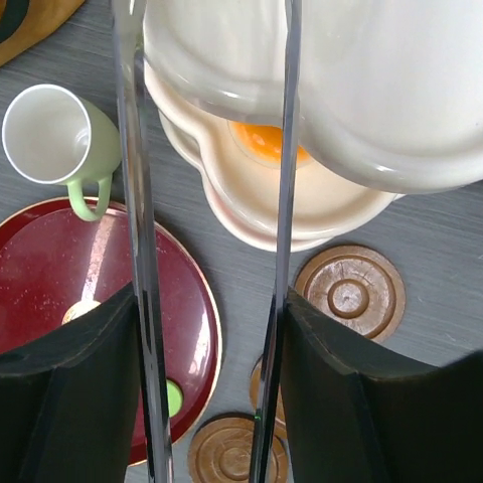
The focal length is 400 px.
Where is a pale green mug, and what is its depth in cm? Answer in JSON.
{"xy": [58, 140], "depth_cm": 38.0}
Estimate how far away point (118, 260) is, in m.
0.43
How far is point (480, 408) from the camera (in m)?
0.04
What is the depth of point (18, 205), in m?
0.44
